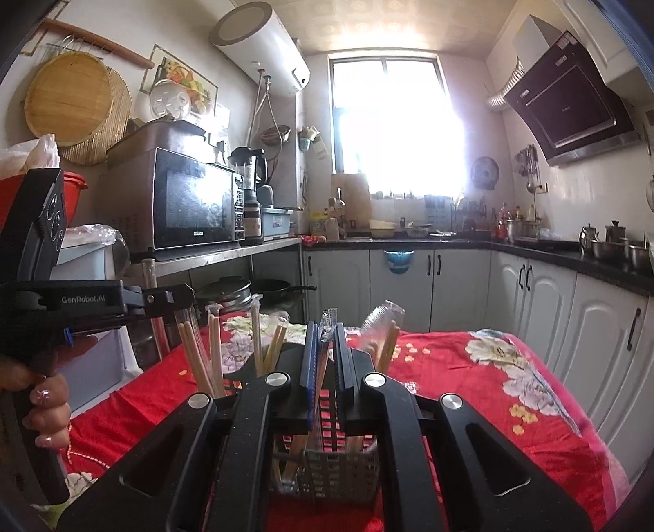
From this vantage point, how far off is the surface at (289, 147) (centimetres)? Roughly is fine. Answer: roughly 175cm
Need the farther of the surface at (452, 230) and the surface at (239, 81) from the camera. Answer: the surface at (452, 230)
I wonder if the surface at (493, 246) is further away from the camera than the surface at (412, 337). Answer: yes
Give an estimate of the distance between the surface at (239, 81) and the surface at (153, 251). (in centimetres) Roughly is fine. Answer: roughly 154cm
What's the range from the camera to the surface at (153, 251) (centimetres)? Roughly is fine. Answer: roughly 49cm
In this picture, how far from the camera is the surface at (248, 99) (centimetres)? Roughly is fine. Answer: roughly 149cm
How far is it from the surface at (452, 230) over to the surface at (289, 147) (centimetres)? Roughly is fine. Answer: roughly 146cm
